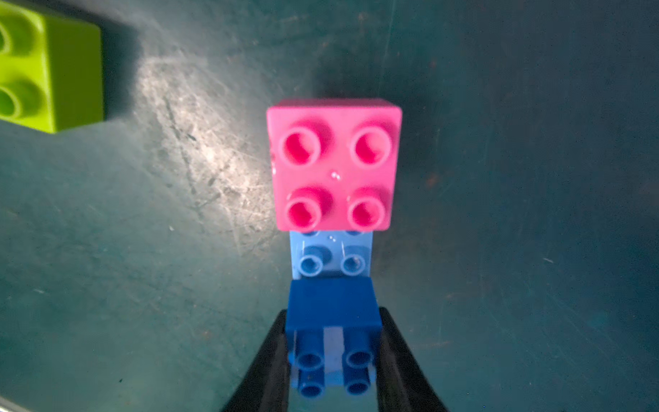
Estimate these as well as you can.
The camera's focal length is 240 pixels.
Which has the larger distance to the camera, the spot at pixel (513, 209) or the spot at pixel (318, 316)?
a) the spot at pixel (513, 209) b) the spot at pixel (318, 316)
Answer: a
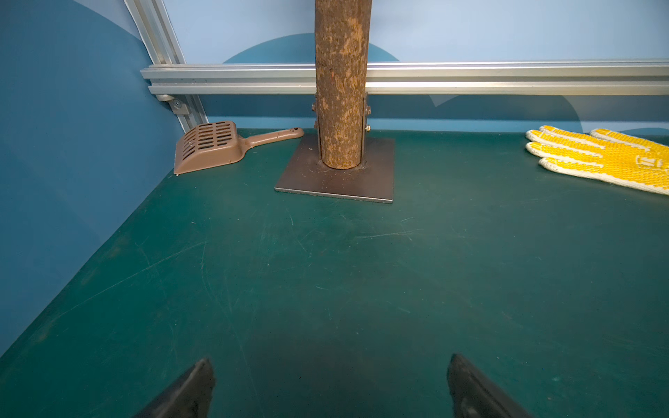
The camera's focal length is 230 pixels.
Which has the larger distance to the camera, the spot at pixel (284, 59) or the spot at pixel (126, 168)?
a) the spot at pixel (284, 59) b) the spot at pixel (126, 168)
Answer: a
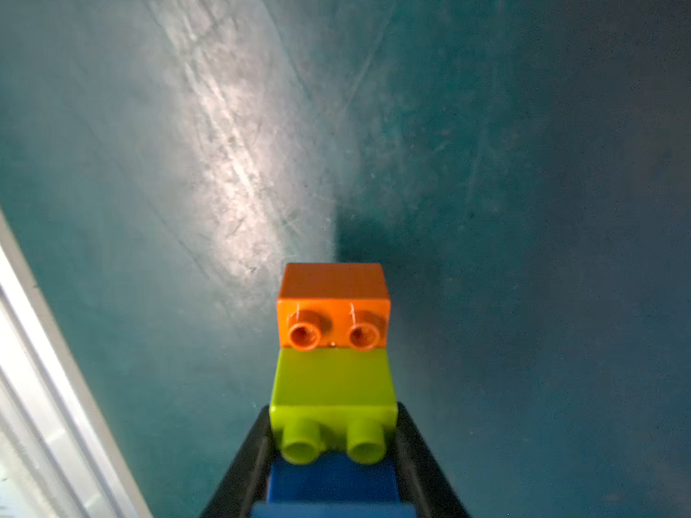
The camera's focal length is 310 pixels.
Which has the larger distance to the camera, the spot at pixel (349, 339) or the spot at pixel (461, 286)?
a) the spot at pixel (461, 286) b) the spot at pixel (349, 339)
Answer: a
